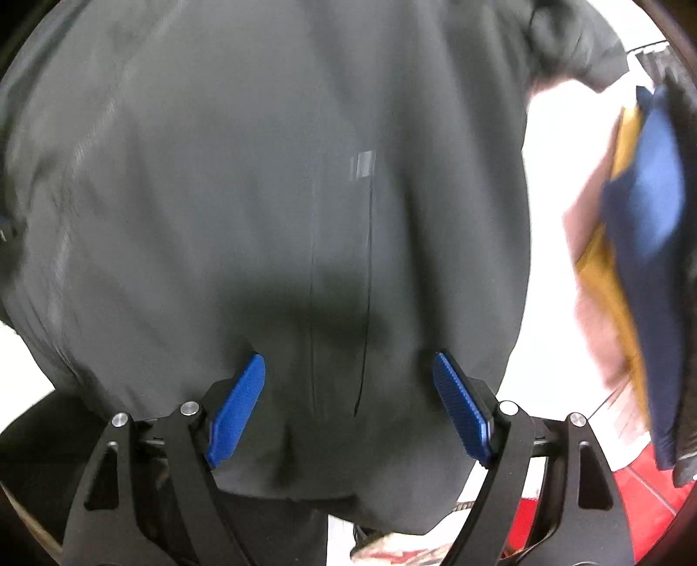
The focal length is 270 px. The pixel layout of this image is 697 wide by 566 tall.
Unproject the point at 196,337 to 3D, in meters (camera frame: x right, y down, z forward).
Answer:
(-0.089, 0.032, 0.135)

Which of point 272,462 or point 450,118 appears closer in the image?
point 450,118

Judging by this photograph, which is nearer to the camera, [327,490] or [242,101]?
[242,101]

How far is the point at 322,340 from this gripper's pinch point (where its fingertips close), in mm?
20

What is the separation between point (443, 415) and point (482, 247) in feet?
0.357

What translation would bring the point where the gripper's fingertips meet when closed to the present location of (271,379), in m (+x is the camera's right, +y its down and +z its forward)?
(-0.046, 0.019, 0.013)

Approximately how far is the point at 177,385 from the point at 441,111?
0.751 feet

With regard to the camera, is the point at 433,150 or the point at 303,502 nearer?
the point at 433,150

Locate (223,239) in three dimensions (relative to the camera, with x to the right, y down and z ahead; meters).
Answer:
(-0.066, -0.023, 0.128)

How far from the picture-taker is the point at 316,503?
156 millimetres

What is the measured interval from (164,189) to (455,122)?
16.8 cm

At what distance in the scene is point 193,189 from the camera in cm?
12.2

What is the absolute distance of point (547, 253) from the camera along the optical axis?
15.7cm

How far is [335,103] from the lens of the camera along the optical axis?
0.119 meters

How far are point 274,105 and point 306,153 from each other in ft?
0.117

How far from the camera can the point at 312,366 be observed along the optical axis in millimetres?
143

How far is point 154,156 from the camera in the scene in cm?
11.5

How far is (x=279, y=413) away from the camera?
146 mm

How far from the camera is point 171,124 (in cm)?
11.3

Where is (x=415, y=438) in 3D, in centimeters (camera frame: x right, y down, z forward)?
(4.5, 10.5, 15.4)

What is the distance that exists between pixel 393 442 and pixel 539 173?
215mm

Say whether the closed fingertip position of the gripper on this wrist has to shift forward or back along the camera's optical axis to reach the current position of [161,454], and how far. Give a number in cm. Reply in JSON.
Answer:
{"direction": "back", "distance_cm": 7.6}

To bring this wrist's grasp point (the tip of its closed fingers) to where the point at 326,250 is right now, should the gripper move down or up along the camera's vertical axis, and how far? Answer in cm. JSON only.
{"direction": "up", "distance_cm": 5.3}

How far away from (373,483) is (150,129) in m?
0.287

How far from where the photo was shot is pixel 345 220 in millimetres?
131
